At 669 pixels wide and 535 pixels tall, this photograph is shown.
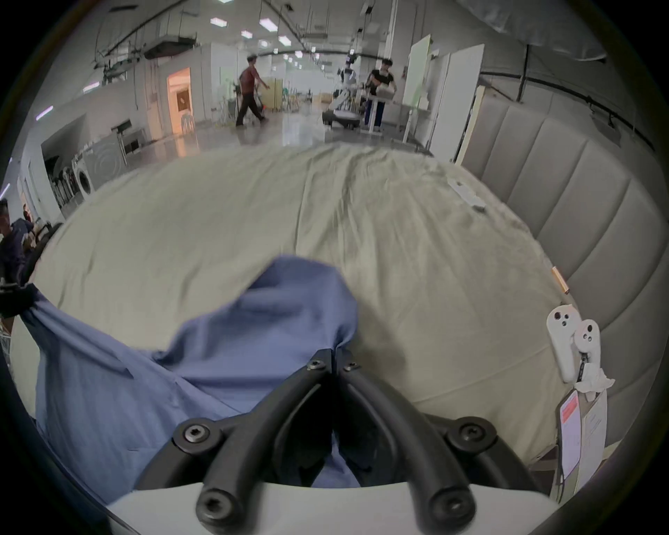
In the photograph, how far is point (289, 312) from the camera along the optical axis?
7.12 inches

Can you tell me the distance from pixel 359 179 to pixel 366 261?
256 millimetres

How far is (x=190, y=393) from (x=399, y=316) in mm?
227

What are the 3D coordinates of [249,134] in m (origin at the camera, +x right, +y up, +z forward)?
(-1.580, 2.470, 2.909)

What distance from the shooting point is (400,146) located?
2717 mm

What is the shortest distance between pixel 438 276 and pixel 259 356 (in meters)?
0.236

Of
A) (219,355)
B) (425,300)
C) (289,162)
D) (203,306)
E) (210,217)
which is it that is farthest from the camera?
(289,162)

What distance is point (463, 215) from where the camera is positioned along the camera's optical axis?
365 mm

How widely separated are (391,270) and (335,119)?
3.797 meters

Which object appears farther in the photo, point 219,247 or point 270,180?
point 270,180

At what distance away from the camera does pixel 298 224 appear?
29.4 cm

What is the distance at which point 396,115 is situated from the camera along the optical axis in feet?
11.980

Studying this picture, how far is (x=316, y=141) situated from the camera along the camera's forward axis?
241.1 centimetres

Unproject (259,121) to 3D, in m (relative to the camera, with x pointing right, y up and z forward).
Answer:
(-1.910, 3.715, 3.871)

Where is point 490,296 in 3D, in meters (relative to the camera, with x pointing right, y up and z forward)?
(0.224, -0.042, 0.227)

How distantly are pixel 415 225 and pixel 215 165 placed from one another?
1.834ft

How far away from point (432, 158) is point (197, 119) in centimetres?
715.3

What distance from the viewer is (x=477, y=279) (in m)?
0.247

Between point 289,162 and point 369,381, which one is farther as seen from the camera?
point 289,162

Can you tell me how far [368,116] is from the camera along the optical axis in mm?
3296

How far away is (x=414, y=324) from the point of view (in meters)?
0.199

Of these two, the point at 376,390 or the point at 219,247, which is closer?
the point at 376,390

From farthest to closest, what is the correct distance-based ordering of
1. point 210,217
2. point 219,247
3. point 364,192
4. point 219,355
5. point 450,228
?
point 364,192 → point 450,228 → point 210,217 → point 219,247 → point 219,355
